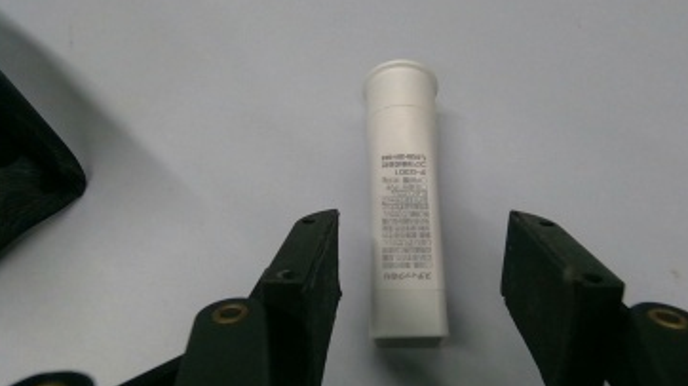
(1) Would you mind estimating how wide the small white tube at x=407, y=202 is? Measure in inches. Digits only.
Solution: 0.7
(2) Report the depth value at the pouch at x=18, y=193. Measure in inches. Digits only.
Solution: 5.1
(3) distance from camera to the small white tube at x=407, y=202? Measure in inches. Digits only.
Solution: 4.6
